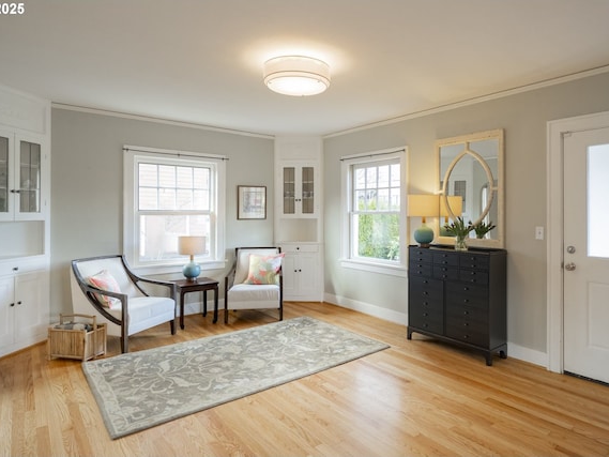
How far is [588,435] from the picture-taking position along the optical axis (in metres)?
2.30

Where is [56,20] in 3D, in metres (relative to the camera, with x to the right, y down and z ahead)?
(-1.53, -1.28, 2.44)

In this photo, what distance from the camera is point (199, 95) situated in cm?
390

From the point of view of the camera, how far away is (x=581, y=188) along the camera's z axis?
3094 millimetres

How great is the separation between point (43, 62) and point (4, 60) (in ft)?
0.90

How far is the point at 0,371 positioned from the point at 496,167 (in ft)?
15.8

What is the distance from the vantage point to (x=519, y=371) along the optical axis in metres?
3.26

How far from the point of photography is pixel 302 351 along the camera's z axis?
3744mm

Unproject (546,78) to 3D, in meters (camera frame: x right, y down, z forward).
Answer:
(2.09, -1.30, 3.25)

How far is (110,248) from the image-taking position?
15.2 ft

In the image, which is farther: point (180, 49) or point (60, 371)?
point (60, 371)

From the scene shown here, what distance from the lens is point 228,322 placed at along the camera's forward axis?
480 centimetres

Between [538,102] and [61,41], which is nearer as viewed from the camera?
[61,41]

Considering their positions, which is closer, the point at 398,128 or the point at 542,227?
the point at 542,227

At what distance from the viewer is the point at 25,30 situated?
2.57 metres

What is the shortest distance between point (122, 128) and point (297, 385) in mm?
3597

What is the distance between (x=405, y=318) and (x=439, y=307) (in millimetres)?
877

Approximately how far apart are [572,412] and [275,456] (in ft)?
6.70

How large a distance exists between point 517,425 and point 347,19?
2.77 m

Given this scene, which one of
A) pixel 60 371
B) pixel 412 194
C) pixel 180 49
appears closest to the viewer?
pixel 180 49

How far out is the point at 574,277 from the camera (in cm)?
316

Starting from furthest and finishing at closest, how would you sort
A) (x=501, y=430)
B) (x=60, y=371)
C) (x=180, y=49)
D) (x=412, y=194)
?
1. (x=412, y=194)
2. (x=60, y=371)
3. (x=180, y=49)
4. (x=501, y=430)

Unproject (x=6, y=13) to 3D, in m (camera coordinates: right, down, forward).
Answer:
(-1.77, -1.28, 2.36)
